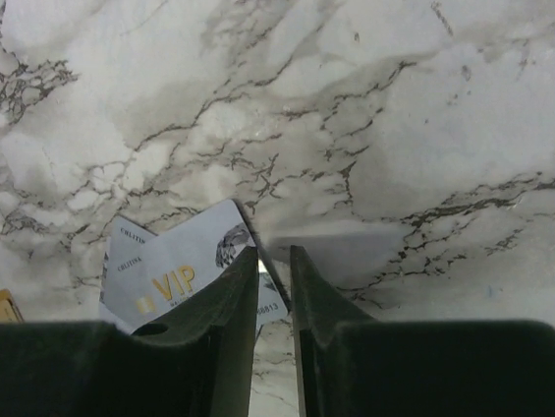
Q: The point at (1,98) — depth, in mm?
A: 210 mm
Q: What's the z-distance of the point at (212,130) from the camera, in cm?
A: 15.7 cm
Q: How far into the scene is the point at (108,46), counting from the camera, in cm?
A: 17.0 cm
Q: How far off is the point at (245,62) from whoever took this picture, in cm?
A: 14.4 cm
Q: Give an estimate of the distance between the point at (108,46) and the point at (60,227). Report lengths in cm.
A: 10.3 cm
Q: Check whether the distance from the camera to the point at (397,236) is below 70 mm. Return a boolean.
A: False
